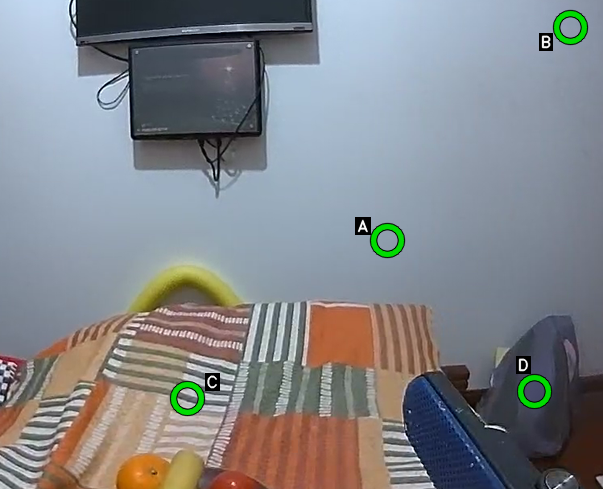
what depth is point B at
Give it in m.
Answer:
about 1.47 meters
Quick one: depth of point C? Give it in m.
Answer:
about 0.68 meters
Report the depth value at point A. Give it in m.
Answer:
about 1.58 meters
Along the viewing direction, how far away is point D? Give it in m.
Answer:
about 1.40 meters
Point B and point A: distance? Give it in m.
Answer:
about 1.03 meters
